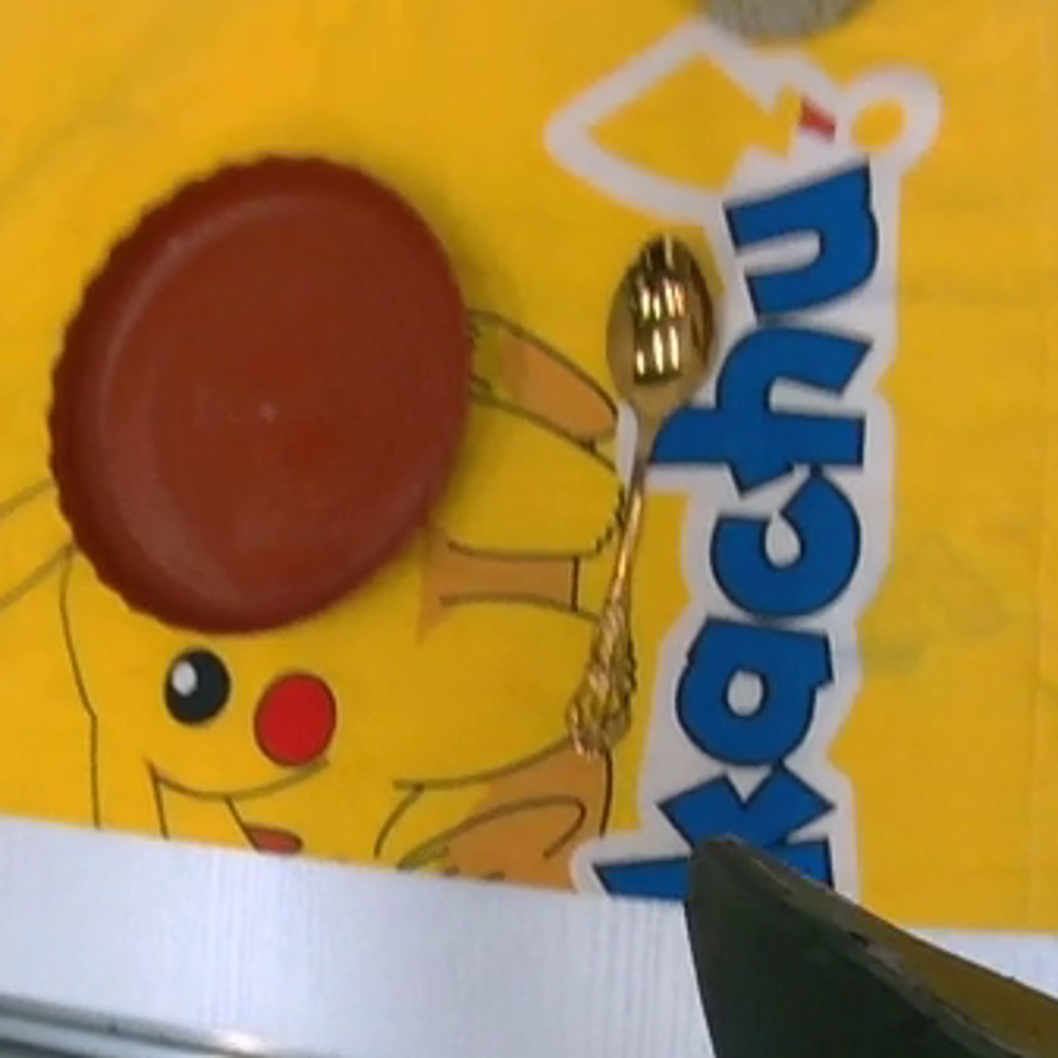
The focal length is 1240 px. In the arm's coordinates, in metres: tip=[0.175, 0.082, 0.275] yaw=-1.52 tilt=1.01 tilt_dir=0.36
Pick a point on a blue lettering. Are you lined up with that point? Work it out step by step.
Blue lettering: at (827, 208)
Spot straight below the gripper: (688, 804)
Offset right in the image ~ 0.046 m
Offset up in the image ~ 0.182 m
Image right, in the arm's axes = (cos(yaw), sin(yaw)) = (cos(-1.52), sin(-1.52)) = (0.051, -0.999)
Image up, in the arm's axes = (-sin(yaw), cos(yaw)) = (0.999, 0.051)
Move = offset right * image right + offset up * image up = 0.046 * (0.051, -0.999) + 0.182 * (0.999, 0.051) = (0.184, -0.037) m
Target = tip + move = (0.175, 0.082) + (0.184, -0.037) = (0.359, 0.045) m
Distance to move = sqrt(0.184**2 + (-0.037)**2) = 0.188 m
Lined up (within 0.02 m)? 0.188 >= 0.02, so no
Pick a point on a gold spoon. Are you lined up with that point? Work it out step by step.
Gold spoon: at (657, 318)
Spot straight below the gripper: (688, 804)
Offset right in the image ~ -0.003 m
Offset up in the image ~ 0.150 m
Image right, in the arm's axes = (cos(yaw), sin(yaw)) = (cos(-1.52), sin(-1.52)) = (0.051, -0.999)
Image up, in the arm's axes = (-sin(yaw), cos(yaw)) = (0.999, 0.051)
Move = offset right * image right + offset up * image up = -0.003 * (0.051, -0.999) + 0.150 * (0.999, 0.051) = (0.150, 0.011) m
Target = tip + move = (0.175, 0.082) + (0.150, 0.011) = (0.325, 0.093) m
Distance to move = sqrt(0.150**2 + 0.011**2) = 0.150 m
Lined up (within 0.02 m)? 0.150 >= 0.02, so no
